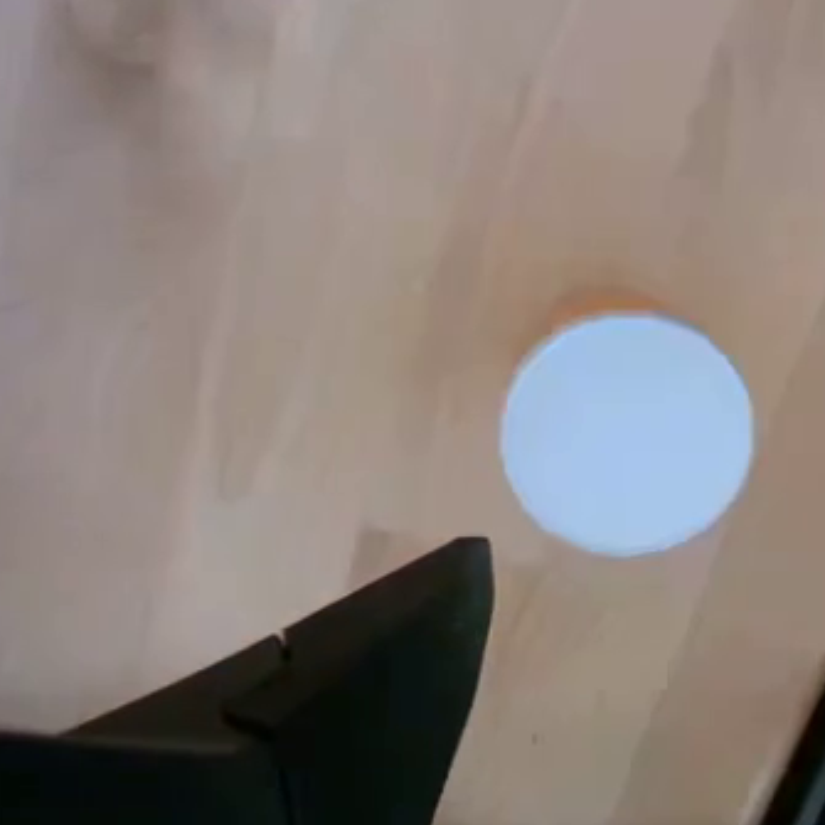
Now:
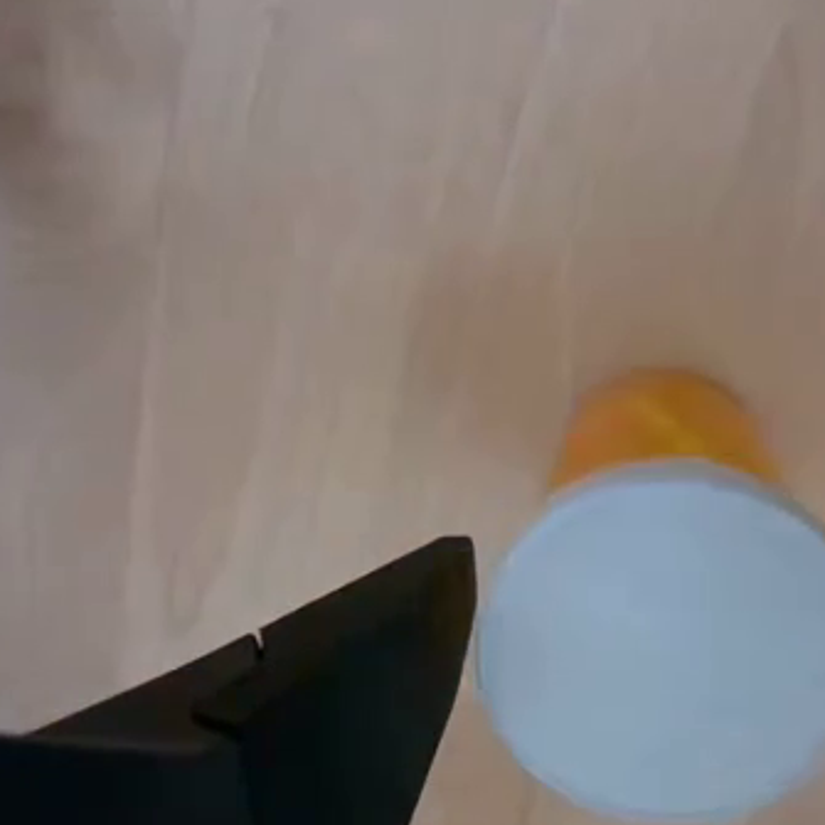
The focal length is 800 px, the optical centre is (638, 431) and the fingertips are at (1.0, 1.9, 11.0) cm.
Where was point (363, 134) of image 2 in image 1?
[409, 107]
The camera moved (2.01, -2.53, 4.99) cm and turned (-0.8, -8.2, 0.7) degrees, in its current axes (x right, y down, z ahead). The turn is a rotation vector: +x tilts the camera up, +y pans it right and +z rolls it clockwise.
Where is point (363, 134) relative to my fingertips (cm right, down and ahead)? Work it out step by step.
Same point in image 1: (409, 107)
Lens distortion: small
Corrected for the turn = (409, 107) rotated by (0.8, 8.2, -0.7) degrees = (524, 106)
Shift in x = 524 − 363 = 161 px
Pixels from centre = 524 − 638 = -114 px
Depth = (focal length × move right − pixels from centre × move ahead) / shift = (800 × 2.01 − (-114) × 4.99) / 161 = (1608 − (-568.86)) / 161 = 2176.86 / 161 = 13.5 cm
Right of the camera = (x − centre x) × depth / focal length = (363 − 638) × 13.5 / 800 = -4.6 cm
Down from the camera = (y − centre y) × depth / focal length = (134 − 431) × 13.5 / 800 = -5.0 cm
Offset = (right, down, depth) − fingertips = (-4.6, -5.0, 13.5) − (1.0, 1.9, 11.0) = (-5.6, -6.9, 2.5) cm
Between the fingers? no
